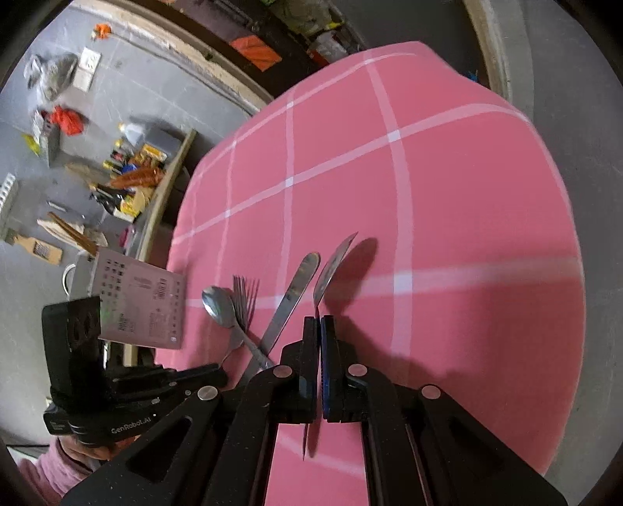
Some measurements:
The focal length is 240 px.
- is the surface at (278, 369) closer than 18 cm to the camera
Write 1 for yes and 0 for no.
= 1
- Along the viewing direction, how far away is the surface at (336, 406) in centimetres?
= 6.8
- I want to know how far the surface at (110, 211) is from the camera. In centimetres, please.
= 70.2
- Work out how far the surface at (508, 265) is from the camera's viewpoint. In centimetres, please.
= 7.8
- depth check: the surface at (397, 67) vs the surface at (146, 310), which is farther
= surface at (146, 310)
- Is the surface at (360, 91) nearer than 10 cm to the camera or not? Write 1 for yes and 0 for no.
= 0
